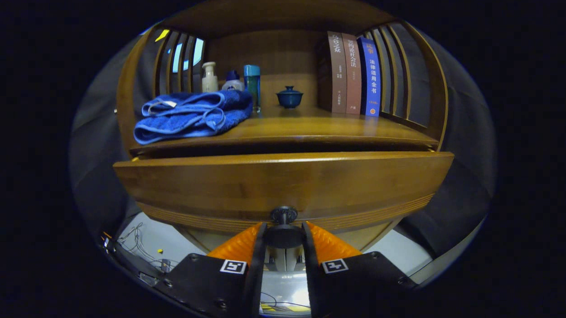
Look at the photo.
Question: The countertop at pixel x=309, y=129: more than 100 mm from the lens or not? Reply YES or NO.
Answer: YES

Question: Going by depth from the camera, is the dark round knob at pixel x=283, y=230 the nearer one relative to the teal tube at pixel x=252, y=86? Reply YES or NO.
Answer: YES

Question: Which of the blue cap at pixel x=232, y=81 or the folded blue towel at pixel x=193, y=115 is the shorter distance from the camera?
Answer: The folded blue towel is closer.

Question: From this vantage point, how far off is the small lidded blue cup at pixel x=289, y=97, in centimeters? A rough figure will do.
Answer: I'd estimate 34 cm.

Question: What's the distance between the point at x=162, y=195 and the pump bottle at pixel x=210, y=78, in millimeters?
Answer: About 341 mm apart.

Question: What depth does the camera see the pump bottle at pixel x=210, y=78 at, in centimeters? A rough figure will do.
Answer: The depth is 30 cm.

